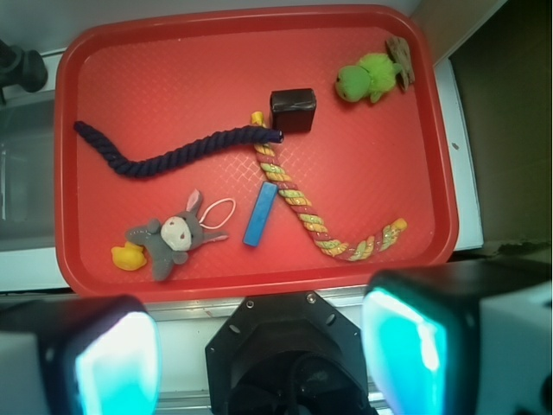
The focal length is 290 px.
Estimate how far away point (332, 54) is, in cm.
30.7
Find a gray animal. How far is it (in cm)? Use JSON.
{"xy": [174, 235], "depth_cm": 26.6}
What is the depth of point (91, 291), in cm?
27.3
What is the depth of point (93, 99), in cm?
29.8
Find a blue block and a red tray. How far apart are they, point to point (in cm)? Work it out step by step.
Blue block: pixel (259, 215), depth ≈ 27.7 cm
Red tray: pixel (432, 174), depth ≈ 30.0 cm
Difference in the image plane ≈ 19.1 cm
Depth difference = 30.0 - 27.7 = 2.3 cm
Total distance = √(difference in the image plane² + depth difference²) = √(19.1² + 2.3²) = 19.2 cm
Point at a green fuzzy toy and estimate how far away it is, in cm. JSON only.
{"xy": [368, 77], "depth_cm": 28.8}
